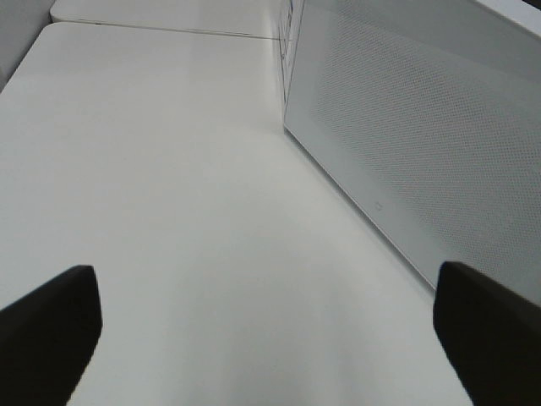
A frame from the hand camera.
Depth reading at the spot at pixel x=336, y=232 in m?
0.44 meters

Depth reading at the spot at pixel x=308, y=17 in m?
0.42 meters

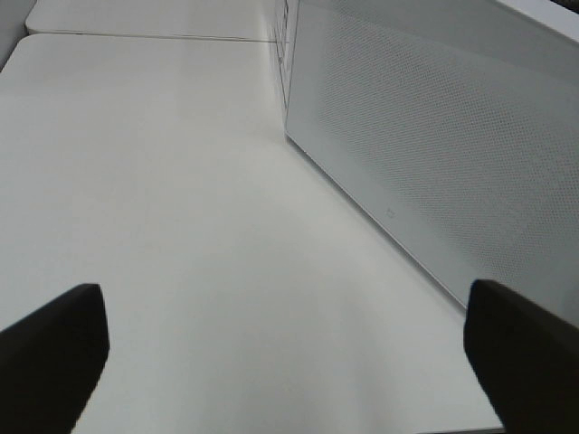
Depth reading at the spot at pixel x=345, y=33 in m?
0.38 meters

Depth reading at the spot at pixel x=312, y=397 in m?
0.33 meters

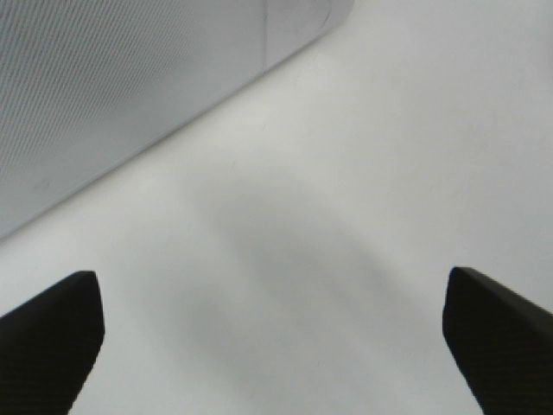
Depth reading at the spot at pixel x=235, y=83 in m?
0.29 meters

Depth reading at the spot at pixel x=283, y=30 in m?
0.28 meters

